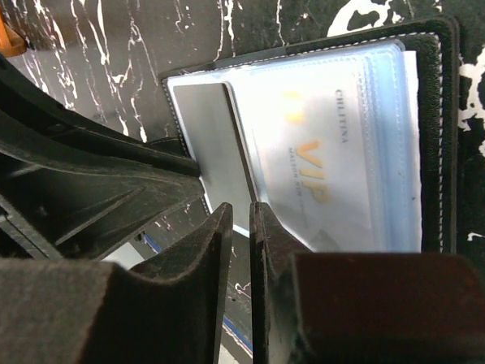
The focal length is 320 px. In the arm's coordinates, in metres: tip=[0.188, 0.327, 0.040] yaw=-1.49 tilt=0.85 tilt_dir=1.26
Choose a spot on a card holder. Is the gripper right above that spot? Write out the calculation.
Card holder: at (431, 36)
Going straight down, the gripper lands at: (259, 196)
Offset right in the picture: about 0.054 m
Offset up in the picture: about 0.081 m
Picture right, in the arm's axes = (cos(yaw), sin(yaw)) = (cos(-1.49), sin(-1.49)) = (0.081, -0.997)
Picture up, in the arm's axes = (-sin(yaw), cos(yaw)) = (0.997, 0.081)
Move = offset right * picture right + offset up * picture up = 0.054 * (0.081, -0.997) + 0.081 * (0.997, 0.081) = (0.085, -0.047) m
Goal = tip + move = (0.188, 0.327) + (0.085, -0.047) = (0.273, 0.280) m
Distance to move = sqrt(0.085^2 + (-0.047)^2) = 0.097 m
Lined up (within 0.02 m)? 0.097 >= 0.02, so no
